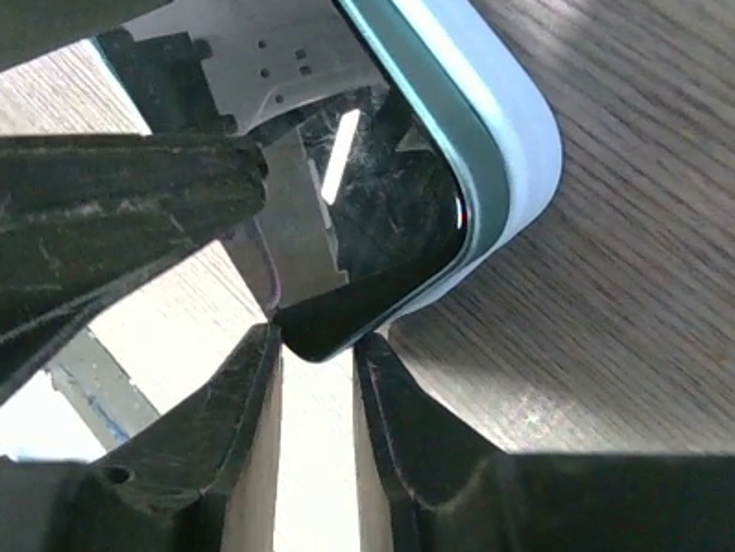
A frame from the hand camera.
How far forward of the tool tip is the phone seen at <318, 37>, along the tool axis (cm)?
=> 1.0 cm
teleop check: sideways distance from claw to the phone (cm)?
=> right 0.1 cm
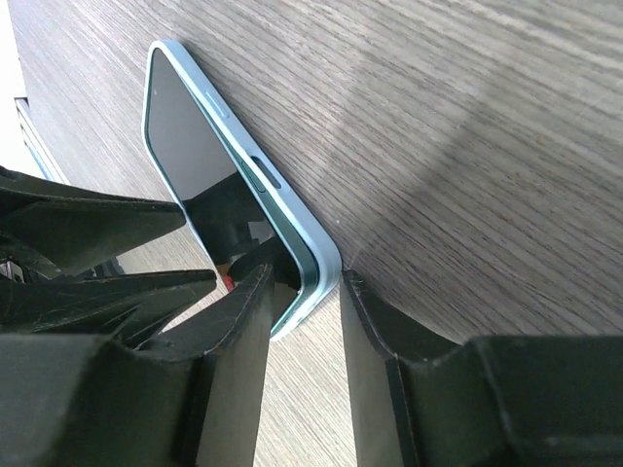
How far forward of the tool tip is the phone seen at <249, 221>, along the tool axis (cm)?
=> 3.2 cm
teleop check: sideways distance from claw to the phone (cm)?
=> left 2.6 cm
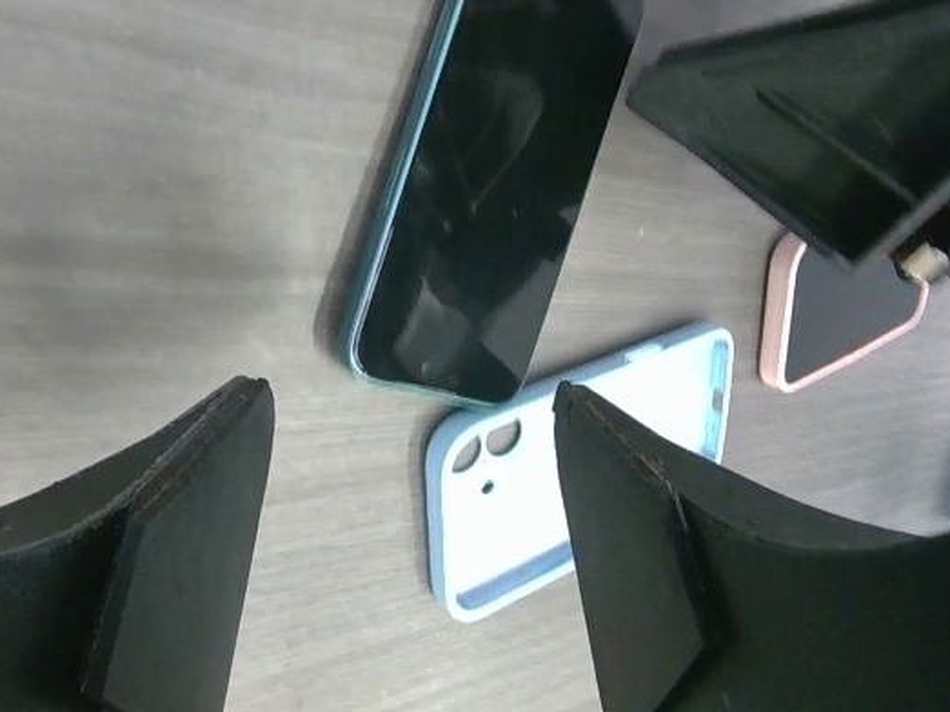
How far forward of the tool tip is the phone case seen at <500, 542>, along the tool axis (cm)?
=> 1.8 cm
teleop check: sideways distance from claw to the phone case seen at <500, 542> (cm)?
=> right 3.0 cm
